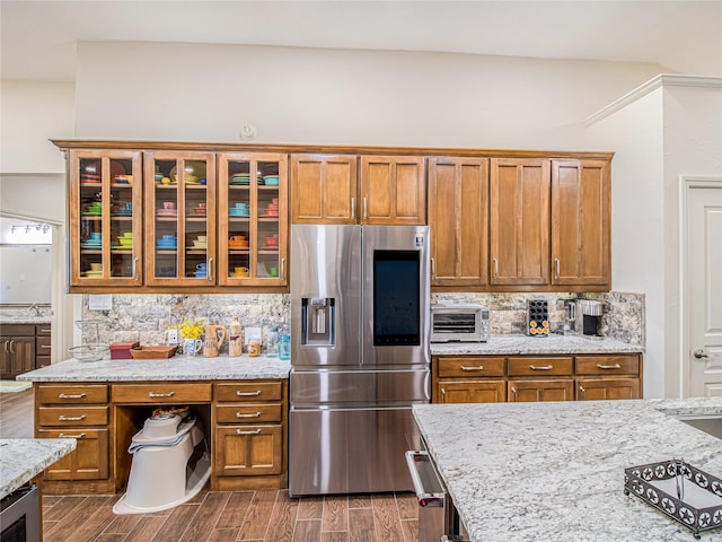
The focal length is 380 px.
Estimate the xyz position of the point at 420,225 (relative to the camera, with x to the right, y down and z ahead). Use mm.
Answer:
(471, -363, 3023)

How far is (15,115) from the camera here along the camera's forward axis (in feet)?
11.9

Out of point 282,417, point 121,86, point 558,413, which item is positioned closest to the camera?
point 558,413

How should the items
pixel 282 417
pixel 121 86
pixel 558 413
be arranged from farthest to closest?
pixel 121 86 → pixel 282 417 → pixel 558 413

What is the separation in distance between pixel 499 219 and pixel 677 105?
145 centimetres

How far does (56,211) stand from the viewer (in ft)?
15.9

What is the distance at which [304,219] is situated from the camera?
2969 millimetres

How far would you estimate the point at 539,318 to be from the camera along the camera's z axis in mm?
3369

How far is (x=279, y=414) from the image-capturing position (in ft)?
8.67

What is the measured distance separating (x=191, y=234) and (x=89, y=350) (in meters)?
1.21

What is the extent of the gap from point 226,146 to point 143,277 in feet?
3.91

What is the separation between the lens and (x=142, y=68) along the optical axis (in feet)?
10.6

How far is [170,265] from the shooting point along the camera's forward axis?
2.96m

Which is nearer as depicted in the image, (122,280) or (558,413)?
(558,413)

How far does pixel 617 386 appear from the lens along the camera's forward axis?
9.60 feet

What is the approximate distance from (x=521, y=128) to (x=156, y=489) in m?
4.10

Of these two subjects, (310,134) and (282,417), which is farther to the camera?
(310,134)

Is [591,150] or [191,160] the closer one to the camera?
[191,160]

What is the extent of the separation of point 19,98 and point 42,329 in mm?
3599

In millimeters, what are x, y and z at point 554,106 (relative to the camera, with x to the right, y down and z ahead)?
(1819, -1543, 3576)

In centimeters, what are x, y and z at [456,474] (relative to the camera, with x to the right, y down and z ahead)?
(27, 58, 109)

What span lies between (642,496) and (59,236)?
6500 mm

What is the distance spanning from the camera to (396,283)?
9.02ft
